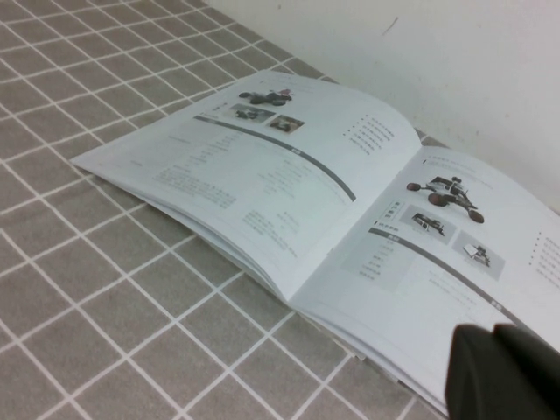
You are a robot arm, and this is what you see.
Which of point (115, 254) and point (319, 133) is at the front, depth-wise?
Point (115, 254)
